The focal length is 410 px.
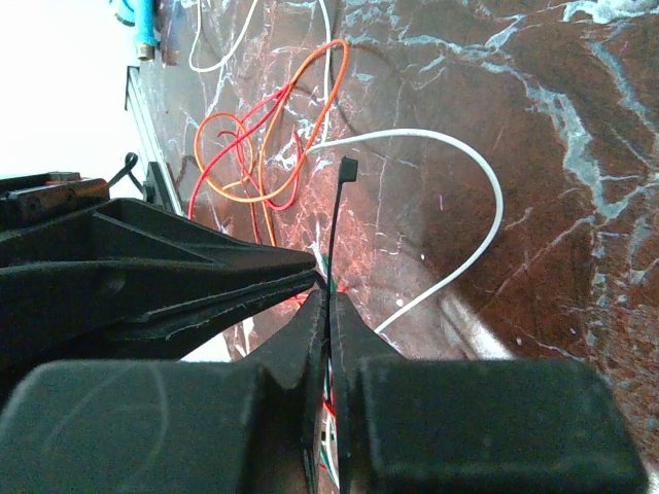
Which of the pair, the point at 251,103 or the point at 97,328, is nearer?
the point at 97,328

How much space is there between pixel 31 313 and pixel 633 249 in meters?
0.145

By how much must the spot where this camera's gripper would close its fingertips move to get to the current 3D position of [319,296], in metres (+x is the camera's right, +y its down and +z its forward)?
(0.002, -0.003, -0.016)

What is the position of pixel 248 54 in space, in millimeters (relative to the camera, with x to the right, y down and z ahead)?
(-58, -137, 281)

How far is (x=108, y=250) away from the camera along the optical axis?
0.439 feet

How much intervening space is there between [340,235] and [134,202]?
97 millimetres

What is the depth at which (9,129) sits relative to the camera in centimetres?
59.5

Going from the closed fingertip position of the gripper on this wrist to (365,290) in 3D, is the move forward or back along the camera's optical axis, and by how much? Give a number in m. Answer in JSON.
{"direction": "forward", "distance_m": 0.046}

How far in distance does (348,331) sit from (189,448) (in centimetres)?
6.8

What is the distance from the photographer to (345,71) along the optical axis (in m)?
0.196

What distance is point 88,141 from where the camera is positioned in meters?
0.665

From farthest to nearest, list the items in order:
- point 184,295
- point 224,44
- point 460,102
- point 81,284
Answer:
1. point 224,44
2. point 460,102
3. point 184,295
4. point 81,284

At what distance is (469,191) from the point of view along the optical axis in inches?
5.68

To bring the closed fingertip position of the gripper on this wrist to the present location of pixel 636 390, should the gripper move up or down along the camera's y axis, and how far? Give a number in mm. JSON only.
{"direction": "down", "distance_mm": 19}

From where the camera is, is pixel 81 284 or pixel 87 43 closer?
pixel 81 284

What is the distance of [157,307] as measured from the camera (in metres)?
0.112

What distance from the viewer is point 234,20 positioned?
0.972 ft

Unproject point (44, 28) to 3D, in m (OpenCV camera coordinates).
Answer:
(-0.377, -0.291, 0.525)

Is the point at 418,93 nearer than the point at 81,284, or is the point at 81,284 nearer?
the point at 81,284

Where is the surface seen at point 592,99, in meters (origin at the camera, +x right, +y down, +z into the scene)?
(0.072, -0.042, 0.110)

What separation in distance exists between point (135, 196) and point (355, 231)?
0.417 m

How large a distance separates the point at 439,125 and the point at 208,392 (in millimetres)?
141

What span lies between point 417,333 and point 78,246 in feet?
0.421

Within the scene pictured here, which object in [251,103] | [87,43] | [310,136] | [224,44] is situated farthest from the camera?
[87,43]

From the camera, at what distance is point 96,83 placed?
1.981 feet

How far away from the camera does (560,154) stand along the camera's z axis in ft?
0.387

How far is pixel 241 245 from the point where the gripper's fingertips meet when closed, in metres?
0.035
